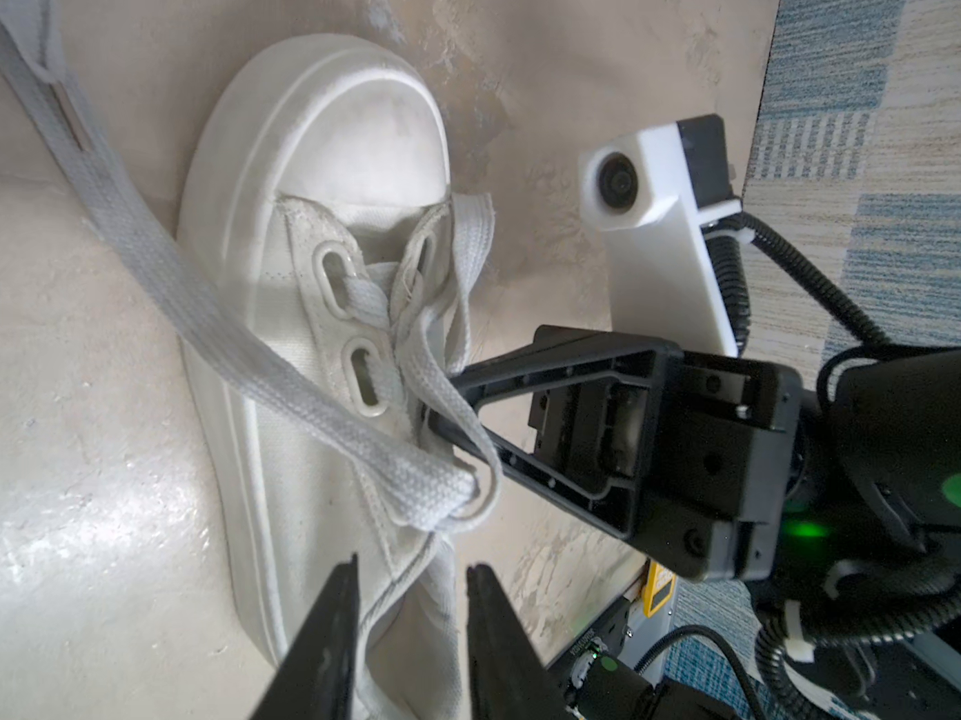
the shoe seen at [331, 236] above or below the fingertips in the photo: above
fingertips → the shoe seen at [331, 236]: 97 mm
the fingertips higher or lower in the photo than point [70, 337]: lower
